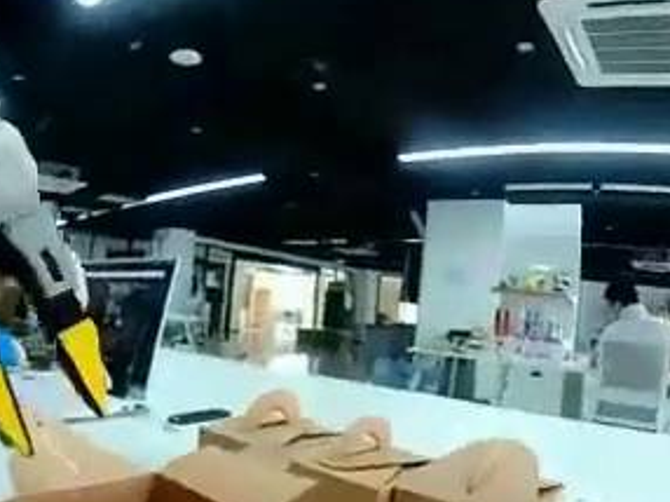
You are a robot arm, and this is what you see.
Q1. Could you estimate how far pixel x=565, y=317 is from the camera (metres)? Number only.
A1. 3.6

Q2. How far is pixel x=565, y=317 from pixel x=223, y=294 (metres)? Number only.
A2. 3.3

Q3. How far away from the viewer does pixel x=373, y=66 sit (metres)? Number only.
A3. 3.2

Q4. In terms of depth, which comes first from the camera: pixel x=223, y=294 or pixel x=507, y=78?
A4. pixel x=507, y=78

Q5. Please tell me the depth of pixel x=12, y=24 as seen from the camera. (in metres) Number only.
A5. 2.6

Q6. what depth is pixel x=94, y=496 at
(in metres) Number only.
A6. 0.2

Q7. Would pixel x=214, y=102 be more than 2 m from the camera in this shot? (yes/no)
A7. Yes.

Q8. What distance separates pixel x=373, y=66 from pixel x=214, y=102 (metres)? Number only.
A8. 1.4

